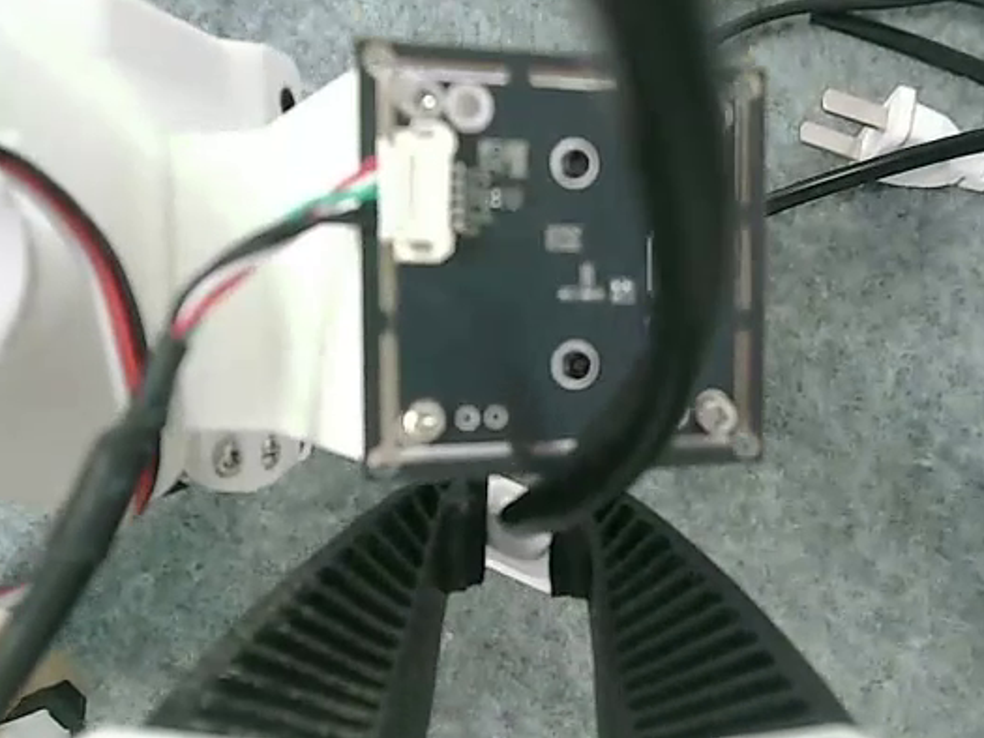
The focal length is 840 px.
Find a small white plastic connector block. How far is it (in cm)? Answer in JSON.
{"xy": [417, 158], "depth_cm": 8.1}
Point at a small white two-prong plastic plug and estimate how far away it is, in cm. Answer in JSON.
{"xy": [900, 124], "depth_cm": 19.2}
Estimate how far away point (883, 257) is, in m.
0.21
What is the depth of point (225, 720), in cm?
7.8
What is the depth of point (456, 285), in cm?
8.3
